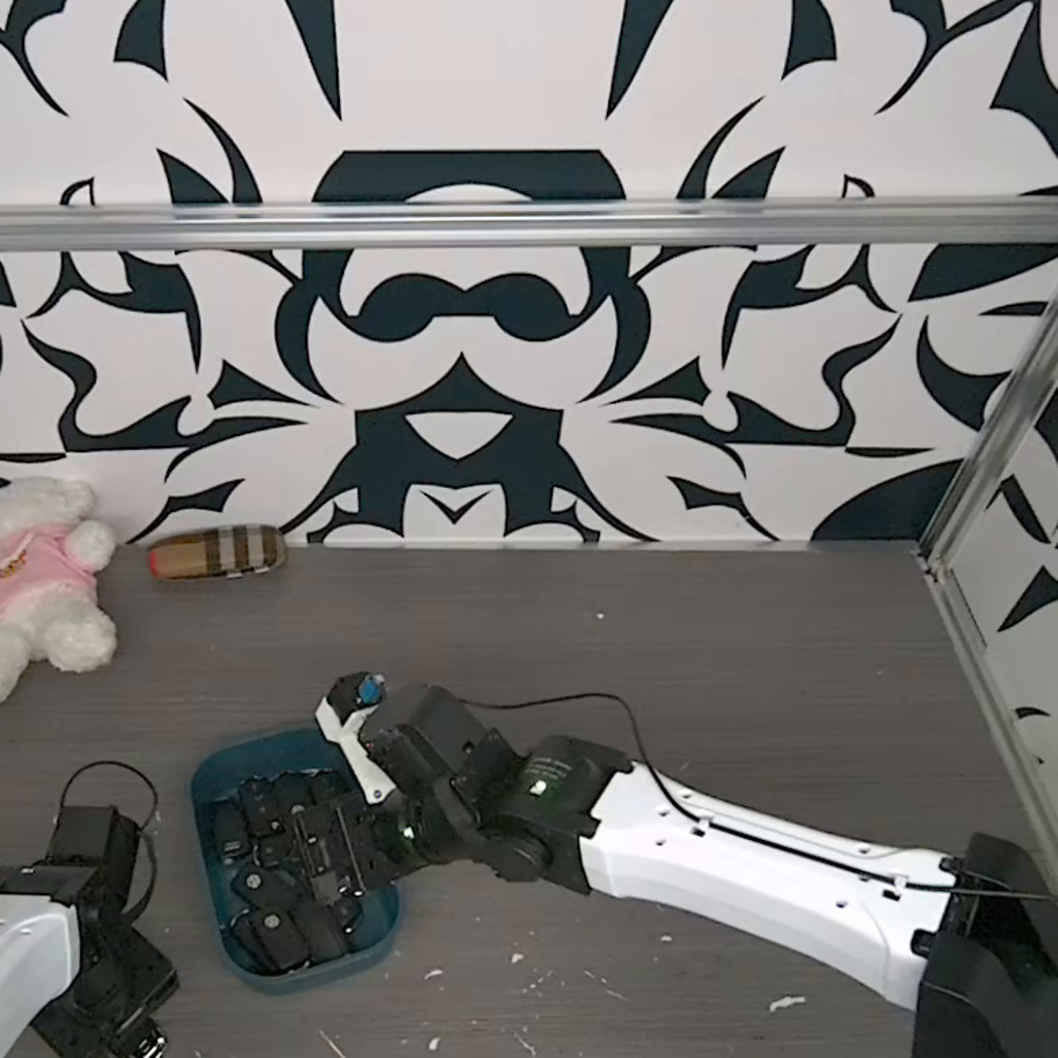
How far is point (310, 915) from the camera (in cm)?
91.7
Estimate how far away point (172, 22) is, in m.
0.822
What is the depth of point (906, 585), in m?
1.232
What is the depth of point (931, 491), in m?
1.206
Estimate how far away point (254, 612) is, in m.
1.180
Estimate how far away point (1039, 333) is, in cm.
103.7
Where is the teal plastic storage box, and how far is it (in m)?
(226, 762), 0.967 m
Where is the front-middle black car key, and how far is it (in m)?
(232, 831), 0.962 m
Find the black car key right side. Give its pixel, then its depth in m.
(358, 869), 0.699 m
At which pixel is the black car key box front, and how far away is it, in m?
(262, 939), 0.891 m
